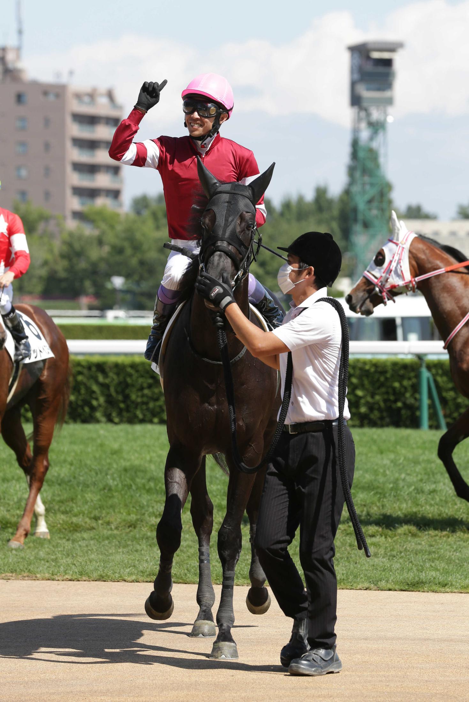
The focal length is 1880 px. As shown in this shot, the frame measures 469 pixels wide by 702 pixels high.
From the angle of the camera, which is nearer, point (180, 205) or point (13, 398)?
point (180, 205)

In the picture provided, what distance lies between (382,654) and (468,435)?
7234mm

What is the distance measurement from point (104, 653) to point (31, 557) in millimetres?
5200

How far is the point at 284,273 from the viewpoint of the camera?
29.1 feet

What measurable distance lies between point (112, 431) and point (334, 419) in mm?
16274

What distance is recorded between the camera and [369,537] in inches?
623

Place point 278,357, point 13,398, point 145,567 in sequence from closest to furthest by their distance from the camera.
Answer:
1. point 278,357
2. point 145,567
3. point 13,398

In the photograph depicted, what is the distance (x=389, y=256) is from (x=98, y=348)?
529 inches

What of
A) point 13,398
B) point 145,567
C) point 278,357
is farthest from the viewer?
point 13,398

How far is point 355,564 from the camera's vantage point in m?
14.1

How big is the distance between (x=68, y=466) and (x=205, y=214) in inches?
454

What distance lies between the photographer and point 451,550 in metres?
14.7

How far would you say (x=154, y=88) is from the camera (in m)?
10.3

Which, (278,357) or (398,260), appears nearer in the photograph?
(278,357)

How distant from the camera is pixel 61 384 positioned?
56.7 ft

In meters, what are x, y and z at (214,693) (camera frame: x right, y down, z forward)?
(-0.08, 1.43, 7.84)

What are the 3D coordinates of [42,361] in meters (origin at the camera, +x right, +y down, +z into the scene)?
(-1.71, 0.09, 16.78)

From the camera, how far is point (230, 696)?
7.72m

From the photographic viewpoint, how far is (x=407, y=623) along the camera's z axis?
419 inches

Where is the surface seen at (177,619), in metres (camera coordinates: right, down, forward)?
(-0.34, 1.60, 11.21)

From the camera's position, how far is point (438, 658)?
889 centimetres

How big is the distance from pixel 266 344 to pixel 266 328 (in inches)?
79.1

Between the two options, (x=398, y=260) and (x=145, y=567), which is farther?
(x=398, y=260)
